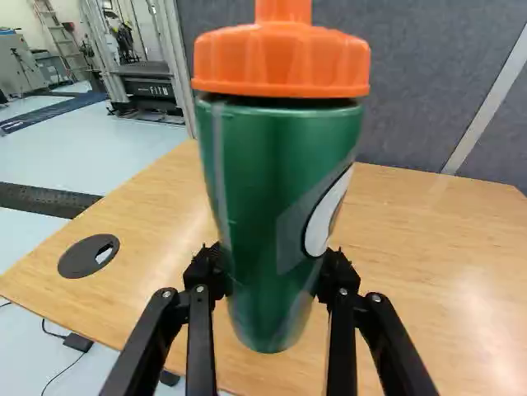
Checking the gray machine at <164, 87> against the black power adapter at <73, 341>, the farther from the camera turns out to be the gray machine.
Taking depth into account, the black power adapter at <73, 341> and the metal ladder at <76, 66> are 280.4 inches apart.
